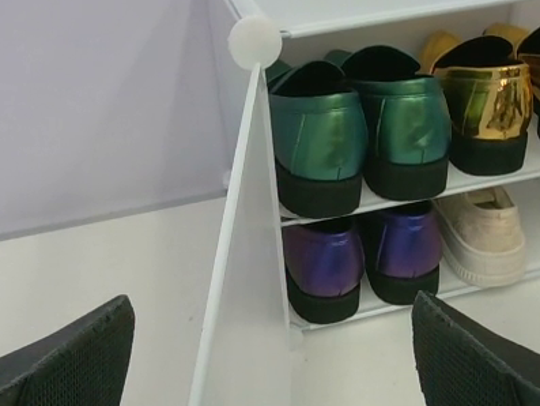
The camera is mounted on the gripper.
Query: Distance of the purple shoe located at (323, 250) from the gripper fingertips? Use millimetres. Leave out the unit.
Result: 369
